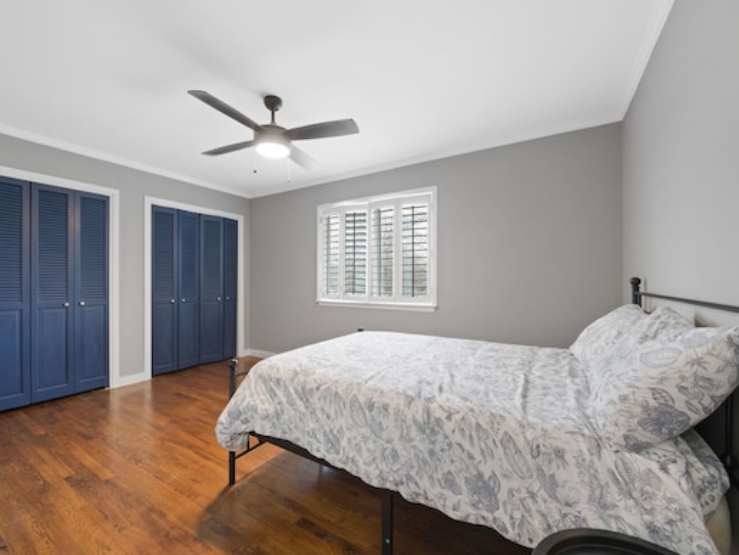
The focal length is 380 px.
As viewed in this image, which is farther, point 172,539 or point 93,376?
point 93,376

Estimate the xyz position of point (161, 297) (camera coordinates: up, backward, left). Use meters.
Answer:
(-0.24, -4.39, 2.45)

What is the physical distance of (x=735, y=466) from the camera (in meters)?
1.38

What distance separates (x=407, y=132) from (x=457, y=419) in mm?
2599

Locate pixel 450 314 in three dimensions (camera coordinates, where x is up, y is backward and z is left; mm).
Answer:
(-375, -3903, -803)

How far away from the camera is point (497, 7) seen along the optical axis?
199 centimetres

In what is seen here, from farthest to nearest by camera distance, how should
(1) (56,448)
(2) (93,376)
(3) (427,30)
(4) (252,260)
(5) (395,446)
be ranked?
(4) (252,260), (2) (93,376), (1) (56,448), (3) (427,30), (5) (395,446)

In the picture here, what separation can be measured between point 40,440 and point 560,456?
11.1 ft

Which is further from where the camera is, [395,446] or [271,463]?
[271,463]

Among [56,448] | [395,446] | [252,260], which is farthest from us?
[252,260]

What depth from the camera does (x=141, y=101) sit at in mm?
2775

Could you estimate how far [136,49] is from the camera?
86.7 inches

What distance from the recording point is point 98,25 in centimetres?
201

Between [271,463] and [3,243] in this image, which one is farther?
[3,243]

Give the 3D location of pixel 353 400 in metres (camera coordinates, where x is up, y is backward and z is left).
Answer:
(-0.60, -1.86, 0.08)

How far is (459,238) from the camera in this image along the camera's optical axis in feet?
12.6

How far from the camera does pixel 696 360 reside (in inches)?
49.6

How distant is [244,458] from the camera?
99.3 inches

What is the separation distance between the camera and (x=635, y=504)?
1.28 m

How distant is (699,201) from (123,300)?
472cm

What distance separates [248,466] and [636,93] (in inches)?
141

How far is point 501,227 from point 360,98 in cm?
175

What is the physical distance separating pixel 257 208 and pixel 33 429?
353 cm
